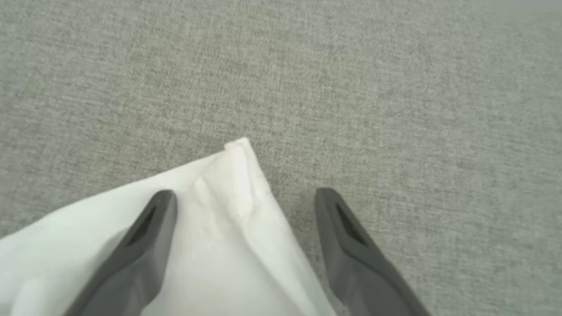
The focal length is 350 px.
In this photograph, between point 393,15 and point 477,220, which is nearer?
point 477,220

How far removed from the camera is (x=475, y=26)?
0.17 metres

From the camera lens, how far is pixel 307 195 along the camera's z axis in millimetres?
117

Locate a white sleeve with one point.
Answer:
[217,313]

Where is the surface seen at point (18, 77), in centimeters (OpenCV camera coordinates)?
(-8.8, -2.7, 10.6)

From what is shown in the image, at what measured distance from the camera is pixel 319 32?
0.482ft

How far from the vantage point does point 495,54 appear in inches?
6.73

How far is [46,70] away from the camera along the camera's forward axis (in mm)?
109

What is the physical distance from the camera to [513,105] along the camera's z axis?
0.16 metres

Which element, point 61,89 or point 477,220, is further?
point 477,220

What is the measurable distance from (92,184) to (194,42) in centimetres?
6.4

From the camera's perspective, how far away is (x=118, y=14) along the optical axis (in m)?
0.12

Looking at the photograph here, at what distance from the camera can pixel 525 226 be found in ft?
0.46

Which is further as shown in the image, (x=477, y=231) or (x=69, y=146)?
(x=477, y=231)

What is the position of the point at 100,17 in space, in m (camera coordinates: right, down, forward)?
(-0.066, -0.052, 0.121)

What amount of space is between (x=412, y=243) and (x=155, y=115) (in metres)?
0.10

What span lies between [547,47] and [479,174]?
91 mm

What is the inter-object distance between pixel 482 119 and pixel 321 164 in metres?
0.07
